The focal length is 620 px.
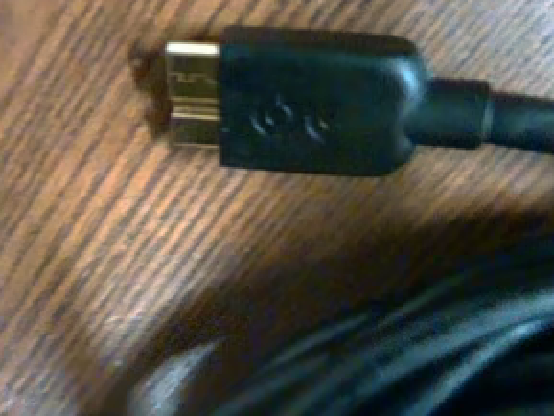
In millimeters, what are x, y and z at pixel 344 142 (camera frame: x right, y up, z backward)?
(8, 8, -74)

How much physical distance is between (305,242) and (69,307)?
0.035 metres

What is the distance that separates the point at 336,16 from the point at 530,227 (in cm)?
3.8

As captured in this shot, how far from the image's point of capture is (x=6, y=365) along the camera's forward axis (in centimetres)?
9.0

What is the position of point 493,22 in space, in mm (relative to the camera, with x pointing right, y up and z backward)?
(25, 22, -75)

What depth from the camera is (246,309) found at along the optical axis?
0.088 meters

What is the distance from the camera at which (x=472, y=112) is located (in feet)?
0.239

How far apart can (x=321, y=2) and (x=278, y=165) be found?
0.020 metres

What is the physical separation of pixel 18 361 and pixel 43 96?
0.040m

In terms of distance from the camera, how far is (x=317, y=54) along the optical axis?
0.070 metres

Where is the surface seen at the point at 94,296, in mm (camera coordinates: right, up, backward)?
(-26, -12, -86)

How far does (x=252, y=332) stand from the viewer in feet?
0.293

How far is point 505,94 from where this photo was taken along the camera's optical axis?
0.076 metres

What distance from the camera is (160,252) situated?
3.31 inches

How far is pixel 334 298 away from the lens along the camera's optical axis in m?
0.088

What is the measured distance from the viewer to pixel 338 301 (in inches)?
3.47

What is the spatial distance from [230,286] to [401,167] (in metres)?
0.028
